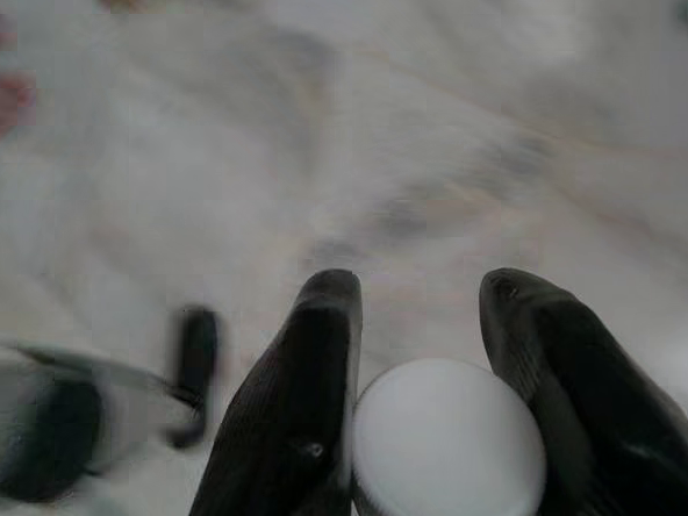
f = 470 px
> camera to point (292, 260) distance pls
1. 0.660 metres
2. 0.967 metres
1
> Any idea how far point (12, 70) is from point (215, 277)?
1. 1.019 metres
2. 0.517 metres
2
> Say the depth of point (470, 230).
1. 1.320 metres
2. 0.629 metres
2
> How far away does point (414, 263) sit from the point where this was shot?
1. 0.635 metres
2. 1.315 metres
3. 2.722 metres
1
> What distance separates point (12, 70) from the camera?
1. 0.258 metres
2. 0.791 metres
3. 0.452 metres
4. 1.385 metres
2
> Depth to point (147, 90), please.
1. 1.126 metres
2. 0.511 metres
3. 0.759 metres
3
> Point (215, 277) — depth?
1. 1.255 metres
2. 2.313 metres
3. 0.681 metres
3
